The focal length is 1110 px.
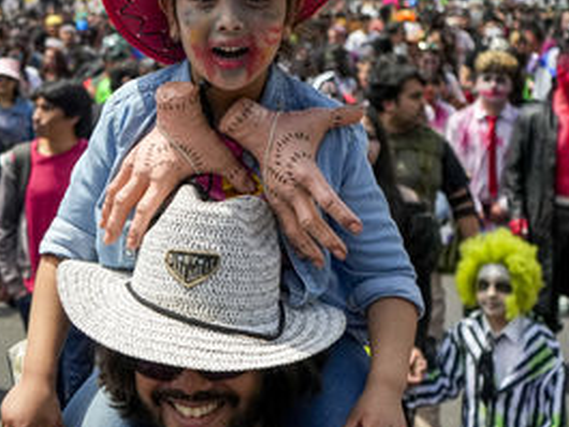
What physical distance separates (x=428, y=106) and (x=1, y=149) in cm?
405

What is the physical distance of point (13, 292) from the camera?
5.94 meters

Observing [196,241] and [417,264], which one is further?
[417,264]

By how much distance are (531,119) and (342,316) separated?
5628mm

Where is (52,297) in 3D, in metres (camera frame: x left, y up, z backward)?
(0.43, -0.16, -2.06)

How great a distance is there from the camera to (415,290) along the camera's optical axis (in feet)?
6.71

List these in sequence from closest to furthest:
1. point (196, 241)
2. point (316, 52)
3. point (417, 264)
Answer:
point (196, 241) → point (417, 264) → point (316, 52)

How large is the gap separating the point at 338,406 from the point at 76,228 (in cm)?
59

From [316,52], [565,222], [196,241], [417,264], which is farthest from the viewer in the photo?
[316,52]

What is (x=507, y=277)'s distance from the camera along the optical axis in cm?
473

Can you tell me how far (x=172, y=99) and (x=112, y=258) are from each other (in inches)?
12.1

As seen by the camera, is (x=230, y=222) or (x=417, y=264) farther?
(x=417, y=264)

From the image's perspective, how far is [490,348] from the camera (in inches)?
181

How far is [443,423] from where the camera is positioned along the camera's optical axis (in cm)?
656

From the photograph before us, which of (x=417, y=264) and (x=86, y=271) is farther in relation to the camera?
(x=417, y=264)

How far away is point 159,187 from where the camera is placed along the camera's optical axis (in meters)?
1.90

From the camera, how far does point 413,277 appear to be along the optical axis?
6.90ft

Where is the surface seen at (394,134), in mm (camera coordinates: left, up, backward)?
(-562, 420, -5929)

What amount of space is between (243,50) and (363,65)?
7.37 meters

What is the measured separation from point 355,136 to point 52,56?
825 cm

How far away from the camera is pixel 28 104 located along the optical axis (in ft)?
25.7

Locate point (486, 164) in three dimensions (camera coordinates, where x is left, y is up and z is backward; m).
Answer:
(-1.33, 0.34, -7.75)

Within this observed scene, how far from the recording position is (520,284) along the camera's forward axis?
15.6ft
